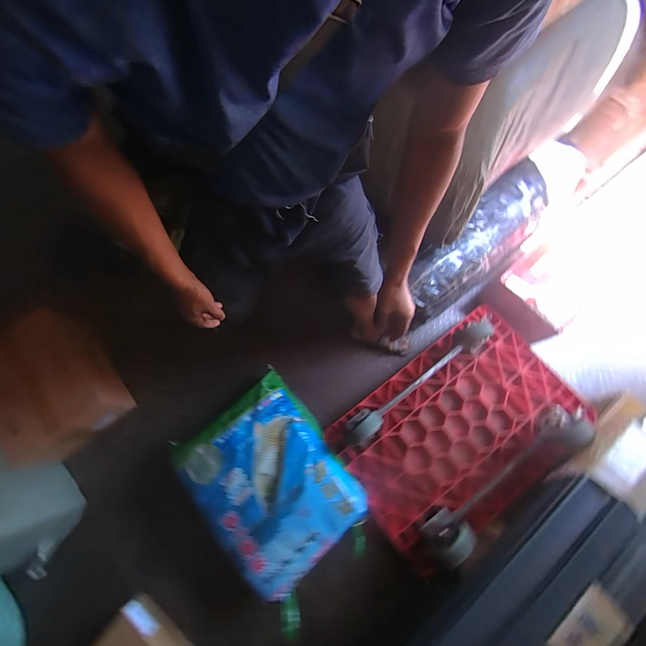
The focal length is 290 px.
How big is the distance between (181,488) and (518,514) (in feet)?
4.332

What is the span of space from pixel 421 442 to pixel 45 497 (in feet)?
4.564

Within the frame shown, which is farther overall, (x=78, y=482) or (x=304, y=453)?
(x=78, y=482)

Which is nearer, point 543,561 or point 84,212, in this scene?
point 543,561

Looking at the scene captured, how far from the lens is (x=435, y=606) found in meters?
0.886

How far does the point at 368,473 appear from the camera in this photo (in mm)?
1109

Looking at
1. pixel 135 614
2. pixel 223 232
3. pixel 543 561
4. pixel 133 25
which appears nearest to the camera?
pixel 133 25

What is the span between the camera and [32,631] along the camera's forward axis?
105.6 centimetres

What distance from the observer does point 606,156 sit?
1.462m

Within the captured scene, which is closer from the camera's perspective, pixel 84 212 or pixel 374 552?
pixel 374 552

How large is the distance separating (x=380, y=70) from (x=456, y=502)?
1.297 m

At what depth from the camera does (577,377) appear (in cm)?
141.0

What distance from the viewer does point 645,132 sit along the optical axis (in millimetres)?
1310

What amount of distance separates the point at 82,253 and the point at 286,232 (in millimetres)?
1136

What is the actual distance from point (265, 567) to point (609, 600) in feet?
3.456

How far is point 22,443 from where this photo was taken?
103.1 cm

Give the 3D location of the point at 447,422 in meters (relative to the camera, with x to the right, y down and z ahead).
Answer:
(0.483, 0.388, 1.135)

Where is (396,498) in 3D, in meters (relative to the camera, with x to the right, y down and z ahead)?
(0.287, 0.687, 1.146)

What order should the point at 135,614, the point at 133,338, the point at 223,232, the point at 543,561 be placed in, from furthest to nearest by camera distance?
the point at 133,338 → the point at 135,614 → the point at 543,561 → the point at 223,232

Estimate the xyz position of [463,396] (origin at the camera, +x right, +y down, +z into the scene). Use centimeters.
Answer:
(57.0, 29.9, 118.7)

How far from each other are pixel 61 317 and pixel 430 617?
66.81 inches

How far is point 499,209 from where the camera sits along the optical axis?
120.1 cm

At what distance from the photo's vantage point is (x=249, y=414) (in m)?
1.081
